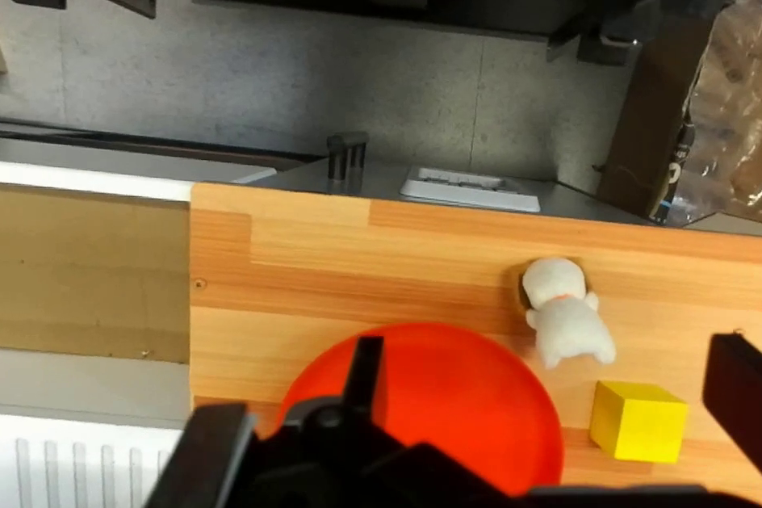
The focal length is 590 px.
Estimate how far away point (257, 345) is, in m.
0.376
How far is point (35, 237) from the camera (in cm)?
44.1
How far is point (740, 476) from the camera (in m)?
0.408
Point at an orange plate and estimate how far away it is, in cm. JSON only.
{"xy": [468, 405], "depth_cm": 38.8}
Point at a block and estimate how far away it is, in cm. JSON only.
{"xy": [637, 426], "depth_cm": 36.7}
